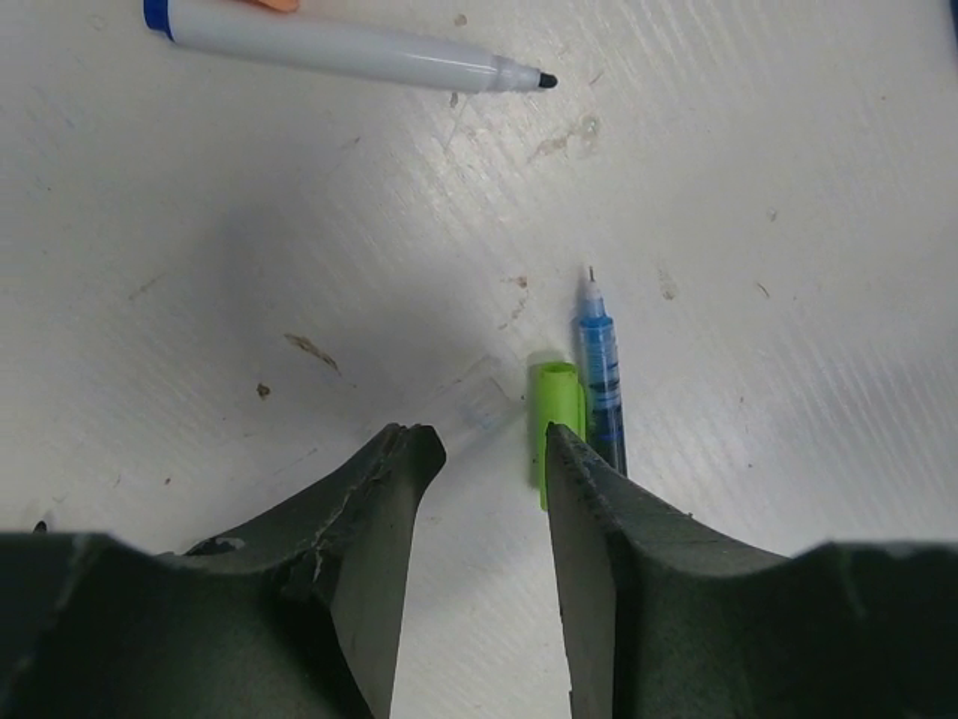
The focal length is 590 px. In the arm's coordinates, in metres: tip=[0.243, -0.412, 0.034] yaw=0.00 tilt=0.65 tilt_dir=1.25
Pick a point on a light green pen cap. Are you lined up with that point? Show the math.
Light green pen cap: pixel (557, 390)
Spot straight below the gripper: (469, 417)
Error right in the picture ≈ 0.023 m
Error up in the picture ≈ 0.009 m
Picture right, in the arm's axes = (cos(yaw), sin(yaw)) = (cos(0.00), sin(0.00)) = (1.000, 0.000)
Picture up, in the arm's axes = (-sin(yaw), cos(yaw)) = (0.000, 1.000)
Move = error right × picture right + error up × picture up = 0.023 × (1.000, 0.000) + 0.009 × (0.000, 1.000) = (0.023, 0.009) m
Target = tip + move = (0.243, -0.412) + (0.023, 0.009) = (0.266, -0.403) m
Length of the move = √(0.023² + 0.009²) = 0.025 m
Lined up (within 0.02 m)? 0.025 ≥ 0.02, so no
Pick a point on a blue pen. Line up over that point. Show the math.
Blue pen: pixel (596, 328)
Spot straight below the gripper: (469, 417)
Error right in the picture ≈ 0.033 m
Error up in the picture ≈ 0.026 m
Picture right, in the arm's axes = (cos(yaw), sin(yaw)) = (cos(0.00), sin(0.00)) = (1.000, 0.000)
Picture up, in the arm's axes = (-sin(yaw), cos(yaw)) = (0.000, 1.000)
Move = error right × picture right + error up × picture up = 0.033 × (1.000, 0.000) + 0.026 × (0.000, 1.000) = (0.033, 0.026) m
Target = tip + move = (0.243, -0.412) + (0.033, 0.026) = (0.276, -0.386) m
Length of the move = √(0.033² + 0.026²) = 0.042 m
Lined up already (within 0.02 m)? 0.042 ≥ 0.02, so no
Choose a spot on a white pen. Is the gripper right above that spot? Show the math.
White pen: pixel (237, 29)
Spot straight below the gripper: (469, 417)
Error right in the picture ≈ -0.050 m
Error up in the picture ≈ 0.092 m
Picture right, in the arm's axes = (cos(yaw), sin(yaw)) = (cos(0.00), sin(0.00)) = (1.000, 0.000)
Picture up, in the arm's axes = (-sin(yaw), cos(yaw)) = (0.000, 1.000)
Move = error right × picture right + error up × picture up = -0.050 × (1.000, 0.000) + 0.092 × (0.000, 1.000) = (-0.050, 0.092) m
Target = tip + move = (0.243, -0.412) + (-0.050, 0.092) = (0.193, -0.320) m
Length of the move = √((-0.050)² + 0.092²) = 0.105 m
Lined up (within 0.02 m)? 0.105 ≥ 0.02, so no
